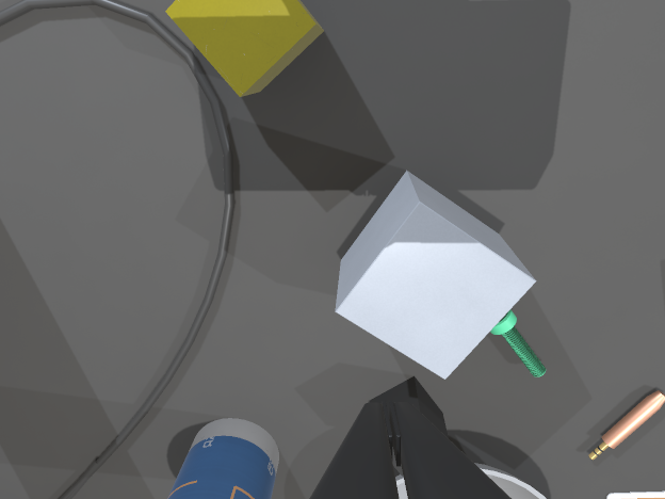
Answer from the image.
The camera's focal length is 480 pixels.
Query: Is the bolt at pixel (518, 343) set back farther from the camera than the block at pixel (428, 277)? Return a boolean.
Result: true
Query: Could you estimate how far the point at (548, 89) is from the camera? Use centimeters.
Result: 21.6 cm
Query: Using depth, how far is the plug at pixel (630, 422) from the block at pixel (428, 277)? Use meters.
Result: 0.173 m
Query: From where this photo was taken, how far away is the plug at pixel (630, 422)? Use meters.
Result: 0.268 m
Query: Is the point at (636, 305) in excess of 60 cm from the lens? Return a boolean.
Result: false
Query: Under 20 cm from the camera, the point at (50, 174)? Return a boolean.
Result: false
